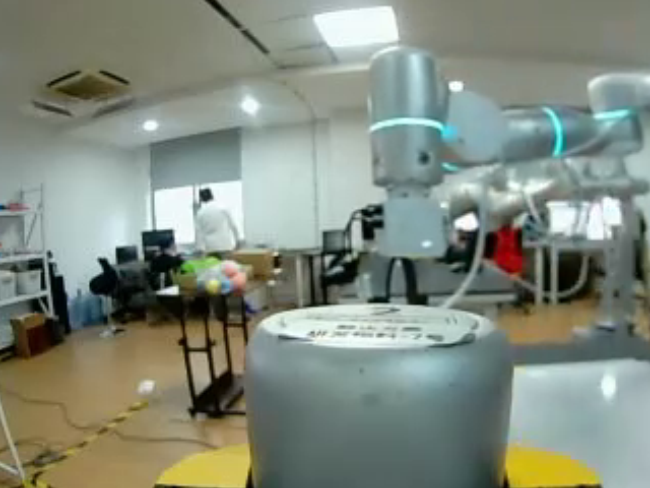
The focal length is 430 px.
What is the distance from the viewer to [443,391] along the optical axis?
0.063 m

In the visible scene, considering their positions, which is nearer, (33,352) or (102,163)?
(33,352)

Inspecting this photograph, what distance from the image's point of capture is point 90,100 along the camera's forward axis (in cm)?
396.9

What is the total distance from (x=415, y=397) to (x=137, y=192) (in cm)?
620.5

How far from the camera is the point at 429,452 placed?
0.203ft

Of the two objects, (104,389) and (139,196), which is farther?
(139,196)

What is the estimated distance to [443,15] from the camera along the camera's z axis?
9.551ft

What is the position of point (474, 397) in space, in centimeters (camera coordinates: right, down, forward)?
(2.4, 2.5, 6.5)

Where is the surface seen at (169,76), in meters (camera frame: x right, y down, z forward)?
(-1.566, -1.638, 3.830)

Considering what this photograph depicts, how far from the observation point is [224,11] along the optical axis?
2725 millimetres

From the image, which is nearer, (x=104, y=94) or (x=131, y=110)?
(x=104, y=94)

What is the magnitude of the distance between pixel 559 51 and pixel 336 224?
3.054 m

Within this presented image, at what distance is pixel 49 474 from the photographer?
152.0 cm

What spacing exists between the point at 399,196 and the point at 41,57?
3611 mm

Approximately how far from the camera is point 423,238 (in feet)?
1.739

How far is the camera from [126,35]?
2.799m

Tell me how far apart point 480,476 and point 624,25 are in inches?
154.93
